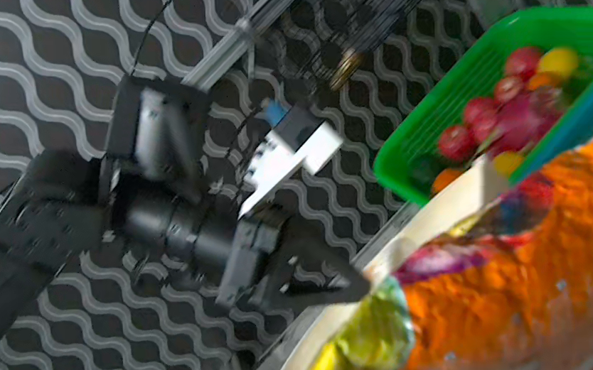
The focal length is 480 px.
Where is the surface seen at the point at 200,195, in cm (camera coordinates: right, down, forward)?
(-7.4, 0.7, 37.0)

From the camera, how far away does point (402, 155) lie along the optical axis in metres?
0.797

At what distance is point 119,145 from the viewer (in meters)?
0.348

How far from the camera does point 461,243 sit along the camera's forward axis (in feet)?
0.341

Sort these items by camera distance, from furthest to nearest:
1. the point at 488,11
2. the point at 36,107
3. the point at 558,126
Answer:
1. the point at 488,11
2. the point at 36,107
3. the point at 558,126

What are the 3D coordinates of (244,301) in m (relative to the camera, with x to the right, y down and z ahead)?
(-0.039, 0.080, 0.358)

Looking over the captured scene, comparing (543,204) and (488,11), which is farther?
(488,11)

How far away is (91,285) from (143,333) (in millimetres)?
117

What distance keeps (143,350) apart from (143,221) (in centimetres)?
50.4

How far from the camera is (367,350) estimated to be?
0.088m

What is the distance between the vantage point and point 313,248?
36.0 cm

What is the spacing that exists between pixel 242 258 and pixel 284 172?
0.066 metres

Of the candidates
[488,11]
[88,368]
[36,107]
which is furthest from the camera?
[488,11]

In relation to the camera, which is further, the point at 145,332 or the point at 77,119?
the point at 145,332

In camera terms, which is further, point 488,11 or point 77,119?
point 488,11

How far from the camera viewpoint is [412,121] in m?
0.798

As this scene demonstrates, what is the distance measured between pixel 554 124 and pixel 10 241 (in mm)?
618

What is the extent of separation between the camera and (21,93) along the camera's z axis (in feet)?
2.014

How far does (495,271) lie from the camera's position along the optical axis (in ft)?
0.323

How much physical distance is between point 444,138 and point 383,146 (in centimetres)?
10.0

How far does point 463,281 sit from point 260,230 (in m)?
0.246

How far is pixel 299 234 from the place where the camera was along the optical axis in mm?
360

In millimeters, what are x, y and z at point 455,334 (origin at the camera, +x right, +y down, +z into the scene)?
(30, 26, 92)
